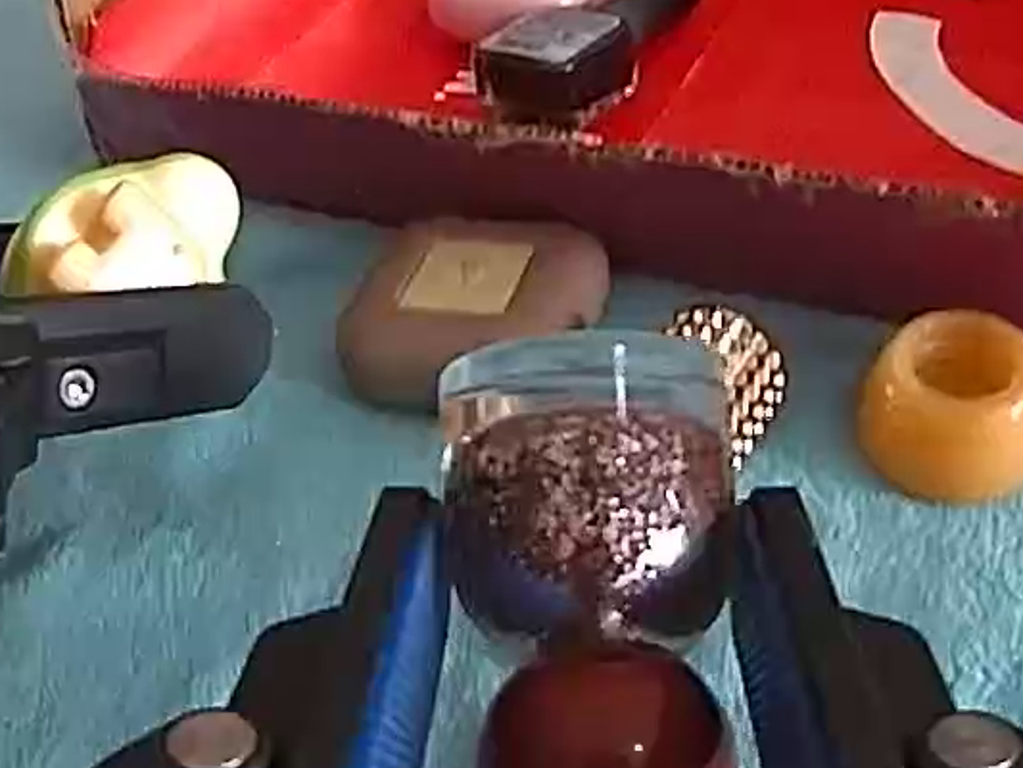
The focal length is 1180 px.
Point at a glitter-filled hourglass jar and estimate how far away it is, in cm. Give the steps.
Pixel: (594, 507)
Opposite edges: (442, 486), (736, 486)
Size in the image = 736 - 442 = 294 px
Actual size ≈ 2.8 cm
Distance from the camera = focal length · actual size / size in the image = 1180 · 2.8 / 294 = 11.2 cm
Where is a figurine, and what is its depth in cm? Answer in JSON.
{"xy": [123, 229], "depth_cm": 16.3}
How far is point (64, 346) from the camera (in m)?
0.141
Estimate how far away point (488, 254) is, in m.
0.240
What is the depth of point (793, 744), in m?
0.083
